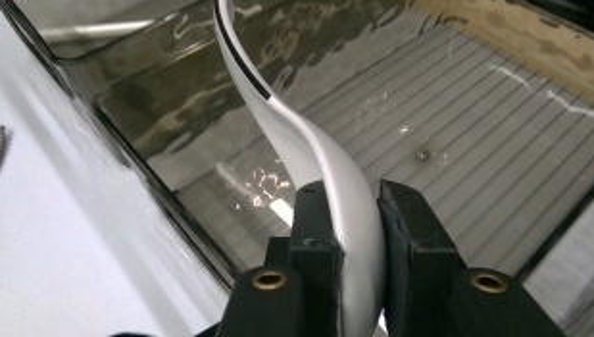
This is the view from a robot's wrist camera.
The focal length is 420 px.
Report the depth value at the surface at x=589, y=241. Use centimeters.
Its depth is about 19.6 centimetres.
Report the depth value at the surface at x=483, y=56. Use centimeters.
Its depth is about 28.5 centimetres.
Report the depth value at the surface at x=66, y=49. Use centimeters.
Its depth is about 30.3 centimetres.
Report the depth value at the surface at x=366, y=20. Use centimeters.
Its depth is about 26.9 centimetres.
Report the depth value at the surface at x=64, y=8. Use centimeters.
Its depth is about 30.6 centimetres.
